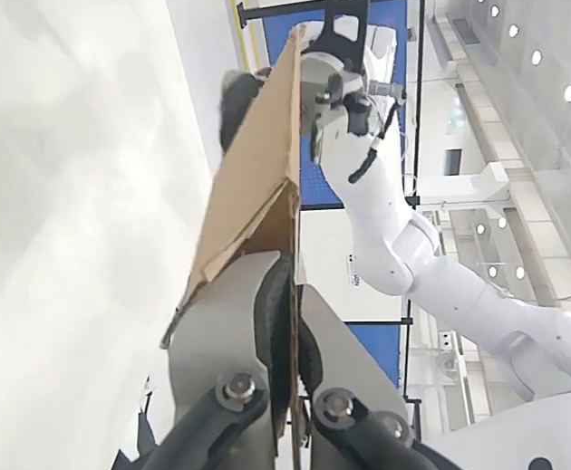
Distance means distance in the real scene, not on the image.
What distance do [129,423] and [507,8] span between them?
782.1 centimetres

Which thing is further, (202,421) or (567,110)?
(567,110)

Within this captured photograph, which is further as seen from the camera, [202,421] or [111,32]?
[111,32]

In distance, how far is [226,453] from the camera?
3.06 inches

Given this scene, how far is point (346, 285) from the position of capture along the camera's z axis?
427.4 centimetres

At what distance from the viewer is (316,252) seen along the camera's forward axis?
13.587ft

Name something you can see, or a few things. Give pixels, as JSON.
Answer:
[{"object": "sheet", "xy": [253, 168]}]

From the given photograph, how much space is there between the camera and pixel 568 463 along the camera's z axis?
37.9 centimetres

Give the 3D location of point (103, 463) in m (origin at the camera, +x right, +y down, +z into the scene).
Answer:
(-0.192, 0.239, 0.429)

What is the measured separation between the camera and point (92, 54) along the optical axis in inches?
18.14

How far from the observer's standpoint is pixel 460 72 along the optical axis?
22.470 feet

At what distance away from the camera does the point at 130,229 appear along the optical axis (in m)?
0.516

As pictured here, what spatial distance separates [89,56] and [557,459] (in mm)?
613

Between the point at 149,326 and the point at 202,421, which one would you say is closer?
the point at 202,421

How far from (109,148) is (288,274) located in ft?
1.374

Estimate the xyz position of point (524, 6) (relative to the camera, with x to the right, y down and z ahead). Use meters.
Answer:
(3.348, -3.205, 6.269)

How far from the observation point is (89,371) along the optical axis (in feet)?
1.377

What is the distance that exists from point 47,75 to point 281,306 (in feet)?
1.238
